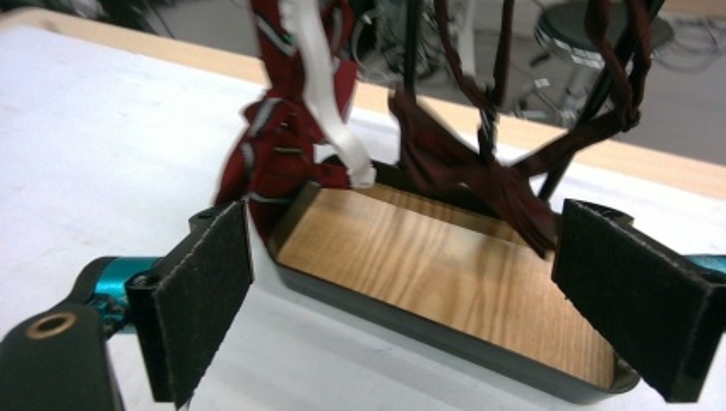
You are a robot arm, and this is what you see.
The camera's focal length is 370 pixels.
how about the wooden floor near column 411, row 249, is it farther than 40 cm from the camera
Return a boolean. false
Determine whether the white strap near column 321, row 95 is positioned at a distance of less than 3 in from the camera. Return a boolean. false
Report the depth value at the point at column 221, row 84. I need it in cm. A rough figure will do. 38
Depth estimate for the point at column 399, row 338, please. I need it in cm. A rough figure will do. 21
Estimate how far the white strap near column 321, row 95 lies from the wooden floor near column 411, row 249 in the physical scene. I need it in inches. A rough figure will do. 4
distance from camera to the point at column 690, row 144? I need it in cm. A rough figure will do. 129
